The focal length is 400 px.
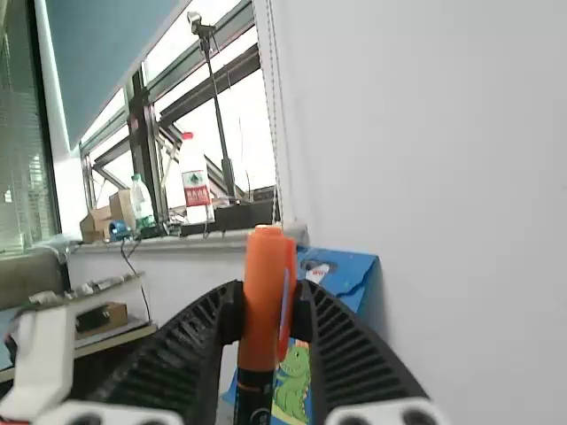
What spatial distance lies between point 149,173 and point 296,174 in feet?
3.466

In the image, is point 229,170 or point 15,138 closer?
point 229,170

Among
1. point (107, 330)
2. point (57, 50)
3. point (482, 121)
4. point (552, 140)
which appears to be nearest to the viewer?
point (552, 140)

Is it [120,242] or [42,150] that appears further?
[42,150]

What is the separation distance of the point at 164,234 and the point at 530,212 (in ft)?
3.064

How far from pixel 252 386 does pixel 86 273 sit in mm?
1959

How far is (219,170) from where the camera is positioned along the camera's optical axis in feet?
3.776

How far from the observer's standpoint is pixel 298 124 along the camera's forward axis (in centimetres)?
65.8

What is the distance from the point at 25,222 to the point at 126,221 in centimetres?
145.2

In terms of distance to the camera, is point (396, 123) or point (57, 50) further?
point (57, 50)

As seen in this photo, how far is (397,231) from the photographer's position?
526 mm

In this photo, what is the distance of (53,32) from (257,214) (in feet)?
7.081

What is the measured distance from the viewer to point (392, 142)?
0.524 m

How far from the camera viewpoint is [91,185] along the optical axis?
2391 mm

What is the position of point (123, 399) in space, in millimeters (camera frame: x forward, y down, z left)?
(75, 35, 32)

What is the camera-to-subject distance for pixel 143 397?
7.7 centimetres

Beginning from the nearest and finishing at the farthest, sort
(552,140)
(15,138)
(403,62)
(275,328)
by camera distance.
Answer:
(275,328) < (552,140) < (403,62) < (15,138)

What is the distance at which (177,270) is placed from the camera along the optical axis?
3.427ft

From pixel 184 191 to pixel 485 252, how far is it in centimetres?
73.2

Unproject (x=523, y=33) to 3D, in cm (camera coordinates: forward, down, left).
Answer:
(39.9, -18.0, -23.0)

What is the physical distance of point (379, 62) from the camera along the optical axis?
0.532 m

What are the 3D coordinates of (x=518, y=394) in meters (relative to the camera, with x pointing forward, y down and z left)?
(0.429, 0.195, -0.242)

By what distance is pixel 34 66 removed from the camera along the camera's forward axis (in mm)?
2604
